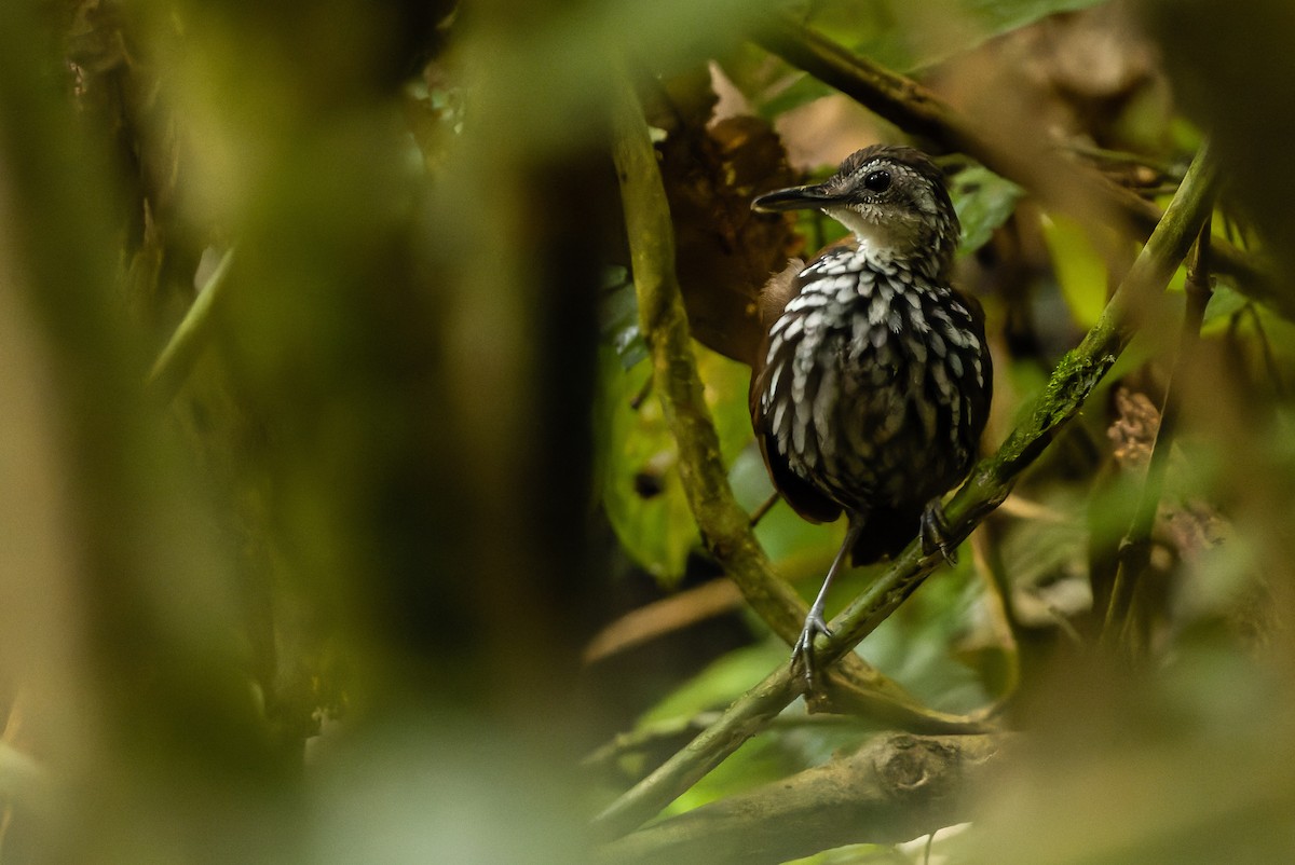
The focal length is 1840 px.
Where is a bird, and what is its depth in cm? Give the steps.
Pixel: (869, 366)
Opposite edges: (810, 680), (885, 148)
Size in the image = √((885 - 810)² + (680 - 148)²) = 537 px
True size ≈ 11.7 cm
Distance = focal length × true size / size in the image = 1840 × 11.7 / 537 = 40.1 cm
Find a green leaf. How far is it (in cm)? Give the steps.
Pixel: (655, 457)
Opposite edges: (640, 563), (694, 343)
Size in the image = √((694 - 640)² + (563 - 343)²) = 227 px
True size ≈ 5.8 cm
Distance = focal length × true size / size in the image = 1840 × 5.8 / 227 = 47.0 cm
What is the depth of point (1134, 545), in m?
0.417
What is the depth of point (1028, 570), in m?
0.525
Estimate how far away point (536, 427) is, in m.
0.230
